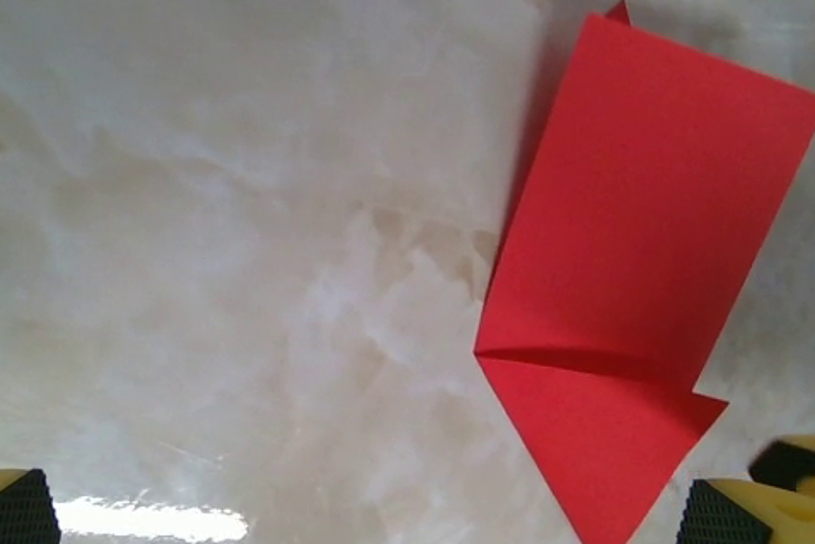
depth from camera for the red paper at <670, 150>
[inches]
Approx. 8 in
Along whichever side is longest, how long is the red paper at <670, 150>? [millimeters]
Approx. 154 mm
